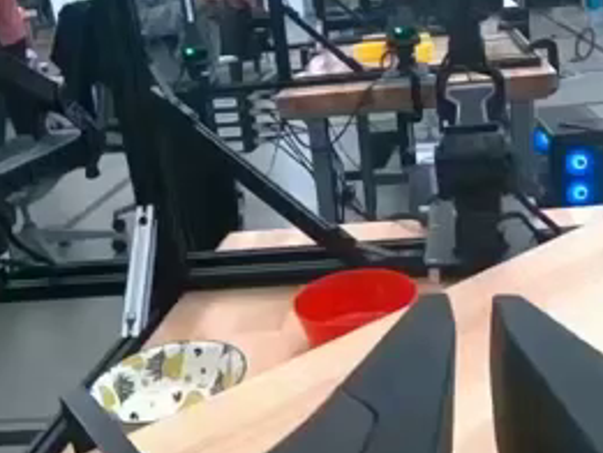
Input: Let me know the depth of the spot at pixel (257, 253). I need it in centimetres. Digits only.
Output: 95
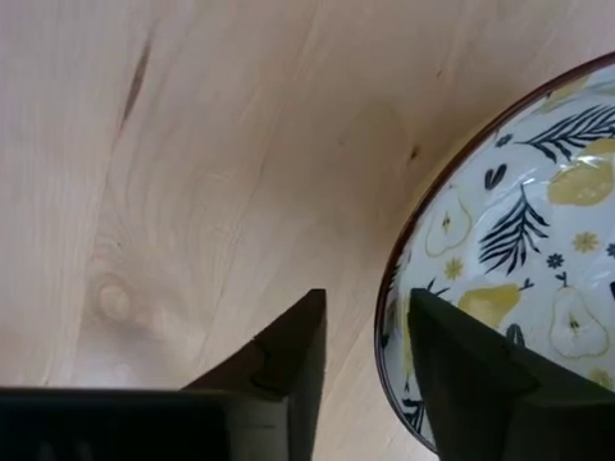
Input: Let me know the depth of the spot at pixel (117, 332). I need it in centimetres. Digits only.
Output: 15
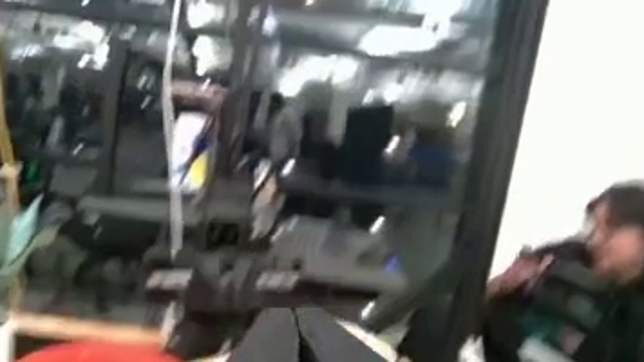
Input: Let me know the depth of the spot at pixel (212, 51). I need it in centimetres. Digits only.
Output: 351
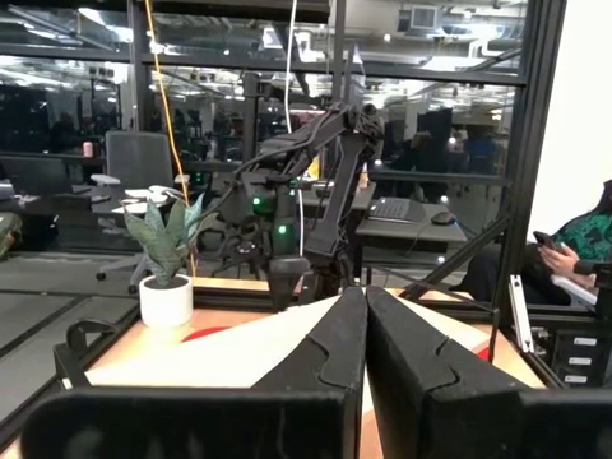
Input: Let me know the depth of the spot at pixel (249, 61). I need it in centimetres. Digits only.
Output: 354
